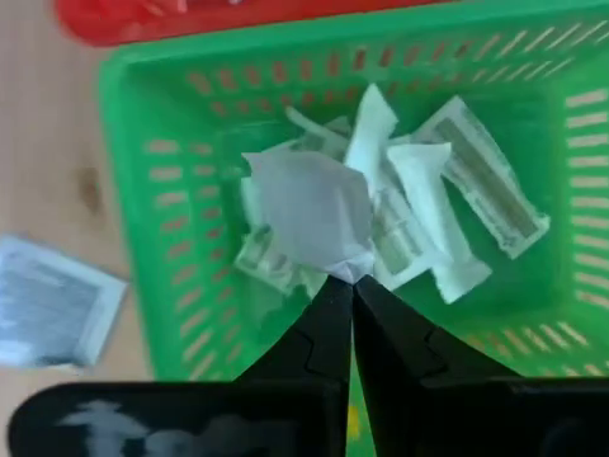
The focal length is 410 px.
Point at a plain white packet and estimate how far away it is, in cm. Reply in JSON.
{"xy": [416, 159], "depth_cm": 13.9}
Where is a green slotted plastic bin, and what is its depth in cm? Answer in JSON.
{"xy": [585, 75], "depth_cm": 13.5}
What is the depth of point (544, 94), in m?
0.15
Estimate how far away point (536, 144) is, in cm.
15.3
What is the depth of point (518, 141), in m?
0.15
